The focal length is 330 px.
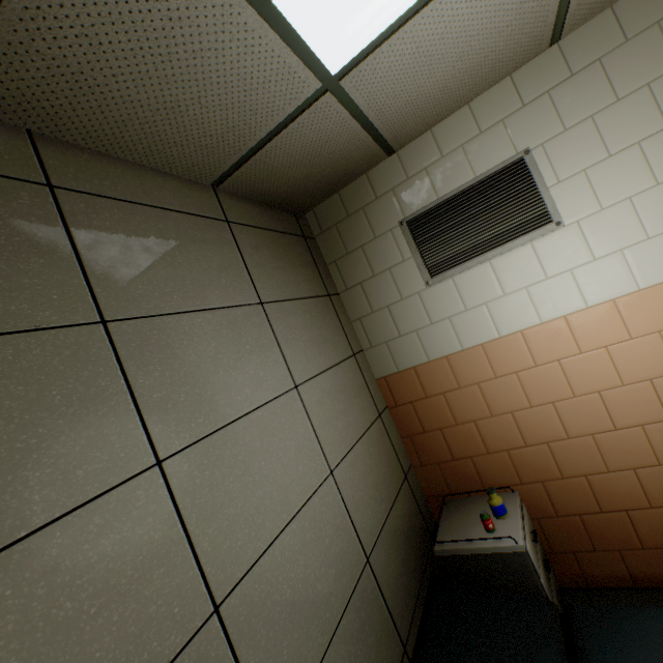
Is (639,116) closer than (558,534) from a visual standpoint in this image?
Yes

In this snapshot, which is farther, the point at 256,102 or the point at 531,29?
the point at 531,29

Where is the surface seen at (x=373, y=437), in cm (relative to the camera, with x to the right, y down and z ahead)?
(29, 73, 227)

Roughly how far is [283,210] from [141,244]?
4.24ft

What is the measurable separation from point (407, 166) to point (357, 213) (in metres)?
0.47

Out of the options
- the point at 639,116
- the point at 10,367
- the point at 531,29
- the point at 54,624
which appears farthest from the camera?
the point at 639,116

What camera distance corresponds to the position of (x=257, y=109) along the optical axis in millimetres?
1419

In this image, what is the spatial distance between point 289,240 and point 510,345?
165cm

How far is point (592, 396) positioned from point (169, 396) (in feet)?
7.67

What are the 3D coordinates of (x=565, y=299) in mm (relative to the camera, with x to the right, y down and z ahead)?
(1422, -192, 2018)

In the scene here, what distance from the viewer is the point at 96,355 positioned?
3.35ft

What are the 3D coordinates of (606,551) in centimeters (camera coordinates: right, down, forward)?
(176, 141, 212)

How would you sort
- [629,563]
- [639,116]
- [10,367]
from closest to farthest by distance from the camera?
[10,367], [639,116], [629,563]

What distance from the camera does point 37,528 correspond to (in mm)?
777

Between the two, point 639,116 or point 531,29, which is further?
point 639,116

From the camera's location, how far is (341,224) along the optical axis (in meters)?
2.58

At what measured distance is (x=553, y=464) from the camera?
2.18 m

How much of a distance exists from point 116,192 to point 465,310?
2.05m

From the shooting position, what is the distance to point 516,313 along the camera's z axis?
2143 mm

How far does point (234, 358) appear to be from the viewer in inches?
58.4

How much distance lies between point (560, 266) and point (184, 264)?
2103mm

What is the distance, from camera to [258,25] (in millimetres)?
1081

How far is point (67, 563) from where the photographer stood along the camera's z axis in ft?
2.62
